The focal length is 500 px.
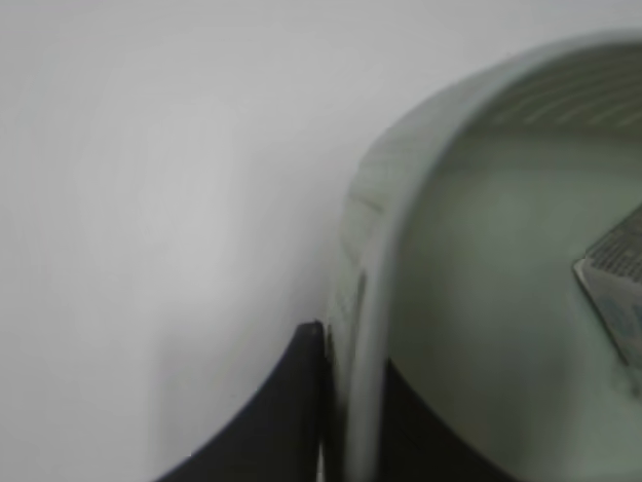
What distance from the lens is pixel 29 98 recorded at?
0.553 feet

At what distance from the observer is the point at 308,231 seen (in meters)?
0.182

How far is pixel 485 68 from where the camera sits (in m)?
0.187

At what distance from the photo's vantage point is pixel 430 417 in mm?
80

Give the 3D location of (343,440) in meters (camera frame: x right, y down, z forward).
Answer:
(0.004, 0.035, 0.091)

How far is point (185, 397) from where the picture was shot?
0.178 m

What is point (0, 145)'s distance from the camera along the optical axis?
168 mm

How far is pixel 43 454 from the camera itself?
0.569ft

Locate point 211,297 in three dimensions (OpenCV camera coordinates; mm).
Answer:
(-39, 20, 178)

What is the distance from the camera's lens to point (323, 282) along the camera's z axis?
0.183 meters

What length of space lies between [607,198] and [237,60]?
142 millimetres

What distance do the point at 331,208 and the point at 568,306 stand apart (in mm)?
94

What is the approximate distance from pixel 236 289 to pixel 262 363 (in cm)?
2.8

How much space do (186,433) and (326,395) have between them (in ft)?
0.312
